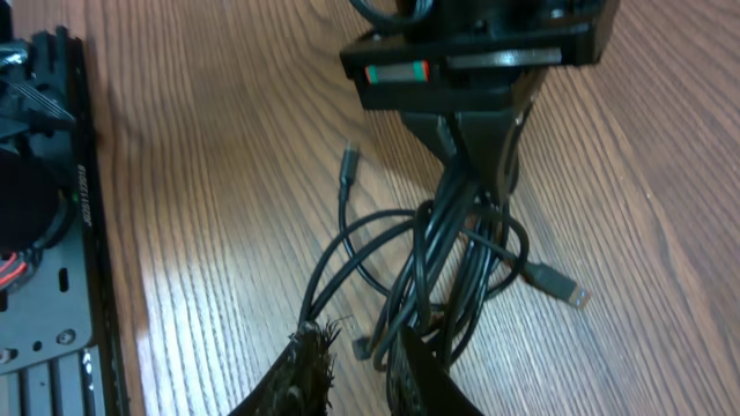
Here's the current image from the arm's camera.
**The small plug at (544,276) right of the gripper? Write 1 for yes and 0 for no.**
1

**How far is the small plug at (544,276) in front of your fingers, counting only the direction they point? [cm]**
12.1 centimeters.

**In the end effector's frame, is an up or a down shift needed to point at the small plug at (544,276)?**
Down.

